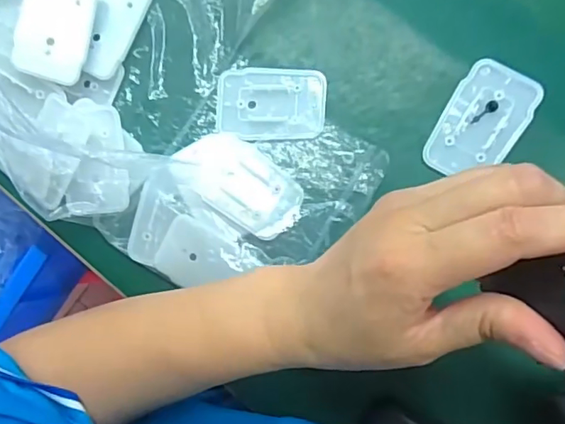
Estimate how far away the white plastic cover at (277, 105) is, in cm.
33.4
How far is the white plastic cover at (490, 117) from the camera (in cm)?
31.4
